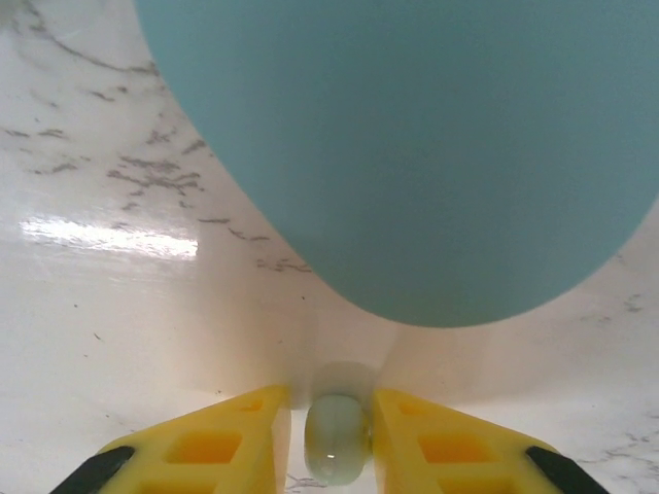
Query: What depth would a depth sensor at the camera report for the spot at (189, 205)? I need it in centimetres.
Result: About 6.8 cm
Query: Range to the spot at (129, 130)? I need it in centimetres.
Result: About 6.1 cm
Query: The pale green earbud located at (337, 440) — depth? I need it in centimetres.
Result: About 8.5 cm
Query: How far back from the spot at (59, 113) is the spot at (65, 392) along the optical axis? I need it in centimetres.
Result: About 3.4 cm
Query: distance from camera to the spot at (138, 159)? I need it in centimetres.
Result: About 6.4 cm
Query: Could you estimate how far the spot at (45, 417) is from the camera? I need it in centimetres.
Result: About 9.9 cm
